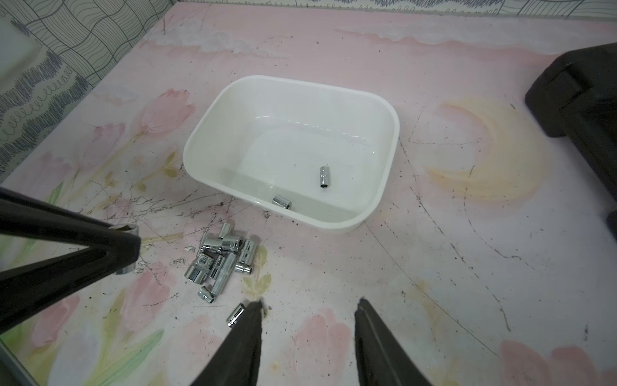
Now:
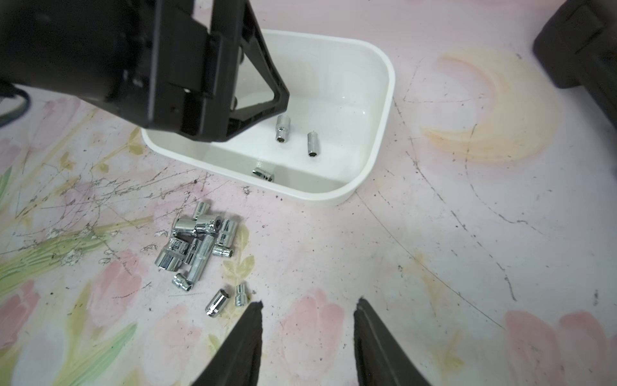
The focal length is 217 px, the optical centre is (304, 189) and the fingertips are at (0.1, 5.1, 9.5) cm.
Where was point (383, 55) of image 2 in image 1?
[388, 105]
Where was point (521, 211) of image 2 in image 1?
[515, 248]
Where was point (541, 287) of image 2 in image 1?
[534, 320]
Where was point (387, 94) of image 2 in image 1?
[393, 137]
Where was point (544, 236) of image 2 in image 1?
[536, 272]
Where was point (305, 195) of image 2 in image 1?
[318, 222]
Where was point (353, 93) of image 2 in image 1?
[363, 134]
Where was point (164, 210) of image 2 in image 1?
[193, 228]
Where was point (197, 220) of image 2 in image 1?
[223, 239]
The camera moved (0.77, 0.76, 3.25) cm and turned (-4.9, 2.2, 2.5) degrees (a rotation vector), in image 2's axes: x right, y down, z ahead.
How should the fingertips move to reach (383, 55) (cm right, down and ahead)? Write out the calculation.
Same point in image 1: (388, 105)
Lens distortion: small, but non-square pixels can throw off triangulation
Depth ~ 20.9 cm
Right of the camera ~ 7.6 cm
Down from the camera ~ -12.1 cm
Offset = (right, down, depth) - fingertips = (7.6, -12.1, 20.9) - (0.1, 5.1, 9.5) = (7.5, -17.2, 11.4) cm
If I closed now, would that point be between the fingertips? no
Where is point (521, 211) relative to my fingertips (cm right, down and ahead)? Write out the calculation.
Same point in image 1: (515, 248)
Lens distortion: small
Corrected for the turn = (515, 248) rotated by (4.9, -2.2, -2.5) degrees = (498, 218)
Shift in x = 498 - 521 = -23 px
Pixels from centre = 498 - 304 = 194 px
Depth = (focal length * move right - pixels from centre * move ahead) / shift = (217 * 0.77 - 194 * 3.25) / (-23) = (167.09 - 630.5) / (-23) = -463.41 / (-23) = 20.1 cm
Right of the camera ~ 20.2 cm
Down from the camera ~ 1.9 cm
Offset = (right, down, depth) - fingertips = (20.2, 1.9, 20.1) - (0.1, 5.1, 9.5) = (20.1, -3.2, 10.6) cm
If I closed now, would that point be between the fingertips? no
